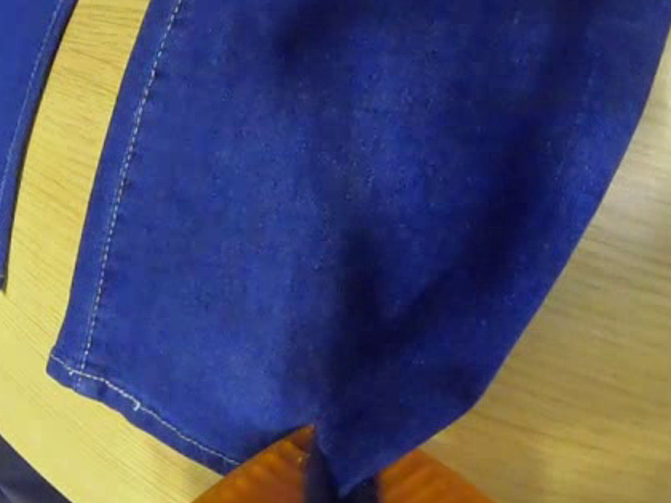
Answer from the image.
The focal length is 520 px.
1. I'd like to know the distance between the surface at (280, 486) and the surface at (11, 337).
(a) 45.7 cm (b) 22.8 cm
(b) 22.8 cm
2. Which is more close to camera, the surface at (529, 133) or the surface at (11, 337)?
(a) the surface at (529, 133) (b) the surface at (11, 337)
(a) the surface at (529, 133)
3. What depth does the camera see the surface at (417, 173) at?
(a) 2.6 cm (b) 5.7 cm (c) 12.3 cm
(c) 12.3 cm
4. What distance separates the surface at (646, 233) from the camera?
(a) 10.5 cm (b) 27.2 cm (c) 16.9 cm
(a) 10.5 cm
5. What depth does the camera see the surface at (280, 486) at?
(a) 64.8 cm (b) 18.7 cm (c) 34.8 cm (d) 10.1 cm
(d) 10.1 cm
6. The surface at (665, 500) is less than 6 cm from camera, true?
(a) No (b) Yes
(a) No
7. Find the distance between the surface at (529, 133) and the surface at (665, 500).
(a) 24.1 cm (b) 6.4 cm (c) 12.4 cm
(c) 12.4 cm
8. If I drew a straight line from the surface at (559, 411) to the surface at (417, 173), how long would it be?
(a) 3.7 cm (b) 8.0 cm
(b) 8.0 cm
